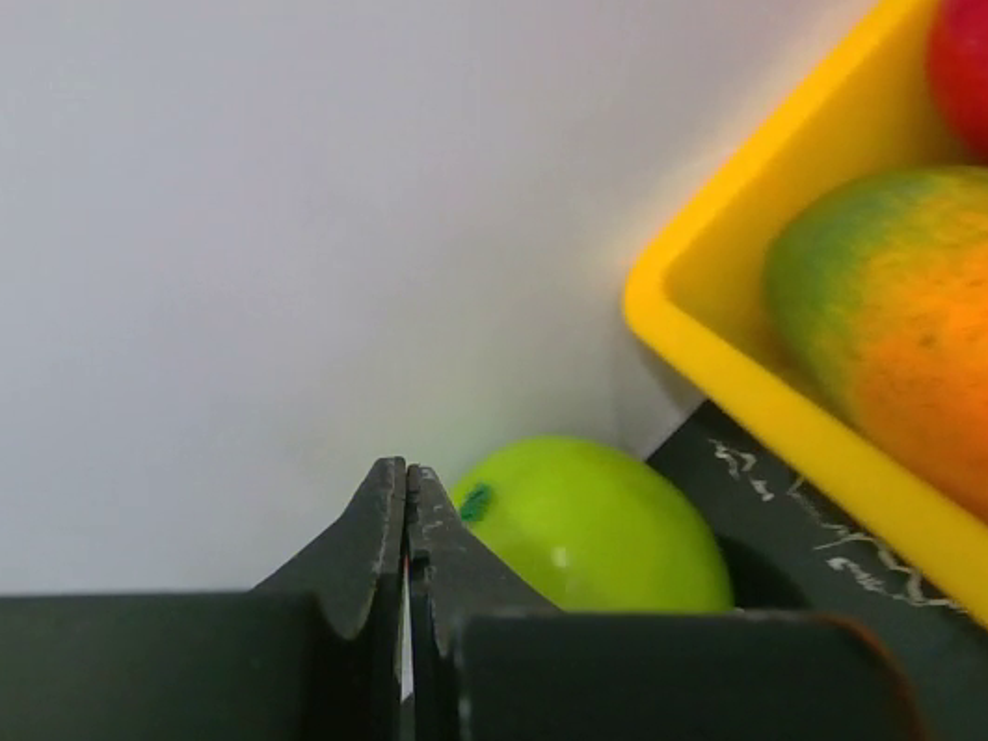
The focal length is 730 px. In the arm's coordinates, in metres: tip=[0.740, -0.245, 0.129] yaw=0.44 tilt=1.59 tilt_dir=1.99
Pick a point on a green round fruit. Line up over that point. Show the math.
Green round fruit: pixel (596, 531)
Spot straight below the gripper: (507, 545)
Gap right in the image ≈ 0.019 m
Gap up in the image ≈ 0.000 m
Image right, in the arm's axes = (cos(yaw), sin(yaw)) = (cos(0.44), sin(0.44)) = (0.905, 0.426)
Image up, in the arm's axes = (-sin(yaw), cos(yaw)) = (-0.426, 0.905)
Move = gap right × image right + gap up × image up = 0.019 × (0.905, 0.426) + 0.000 × (-0.426, 0.905) = (0.017, 0.008) m
New position = tip + move = (0.740, -0.245) + (0.017, 0.008) = (0.757, -0.237) m
Distance to move = √(0.017² + 0.008²) = 0.019 m
Already lined up (within 0.02 m)? 0.019 < 0.02, so yes
